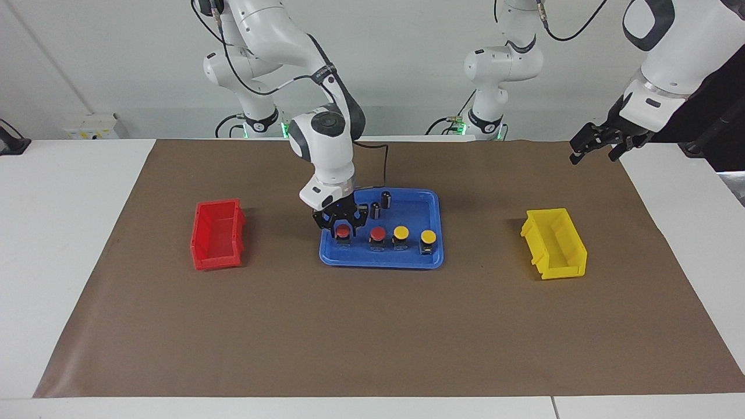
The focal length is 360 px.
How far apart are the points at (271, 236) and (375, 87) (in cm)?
109.6
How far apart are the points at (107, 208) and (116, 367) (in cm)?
47.9
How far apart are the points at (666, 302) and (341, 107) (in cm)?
96.1
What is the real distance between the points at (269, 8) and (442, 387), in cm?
88.1
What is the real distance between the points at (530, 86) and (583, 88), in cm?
28.0
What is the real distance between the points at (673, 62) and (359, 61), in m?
1.35
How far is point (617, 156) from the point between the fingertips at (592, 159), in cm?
4.7
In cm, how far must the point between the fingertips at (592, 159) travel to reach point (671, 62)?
25.5
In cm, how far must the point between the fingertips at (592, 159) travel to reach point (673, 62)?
25.6
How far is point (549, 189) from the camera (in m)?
1.13
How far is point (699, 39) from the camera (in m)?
0.50
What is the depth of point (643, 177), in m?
1.17
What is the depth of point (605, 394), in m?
0.79
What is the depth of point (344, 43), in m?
1.61
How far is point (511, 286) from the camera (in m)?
0.94
